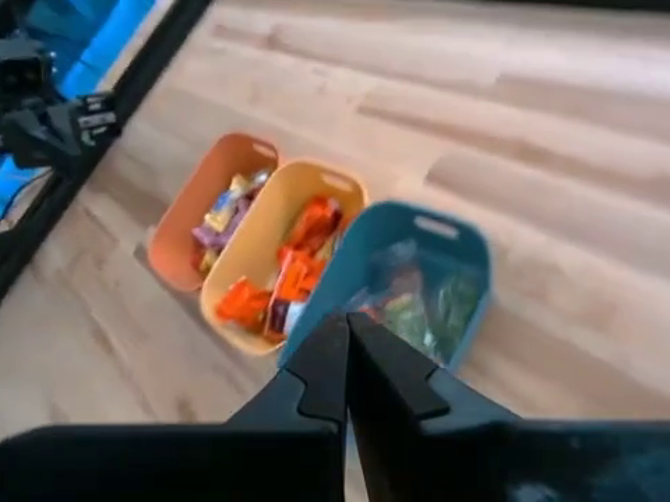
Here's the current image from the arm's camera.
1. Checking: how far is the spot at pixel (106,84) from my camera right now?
78.5 cm
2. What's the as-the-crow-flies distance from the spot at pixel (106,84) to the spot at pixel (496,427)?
91.4 cm
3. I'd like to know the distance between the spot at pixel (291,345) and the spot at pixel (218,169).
22.1 cm
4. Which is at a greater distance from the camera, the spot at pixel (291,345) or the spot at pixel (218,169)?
The spot at pixel (218,169)
